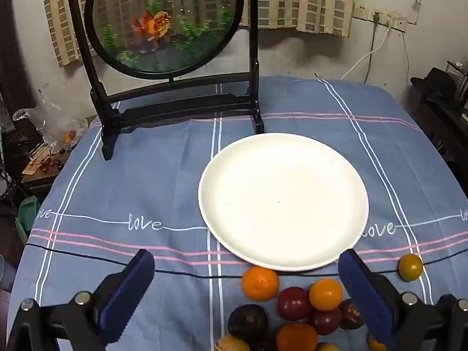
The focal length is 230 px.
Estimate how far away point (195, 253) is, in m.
0.296
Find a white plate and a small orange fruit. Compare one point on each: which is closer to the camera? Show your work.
White plate: at (281, 200), depth ≈ 34.9 cm
Small orange fruit: at (259, 282), depth ≈ 24.3 cm
Comparison: 24.3 < 34.9
Closer to the camera: small orange fruit
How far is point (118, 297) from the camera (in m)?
0.069
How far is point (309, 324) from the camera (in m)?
0.211
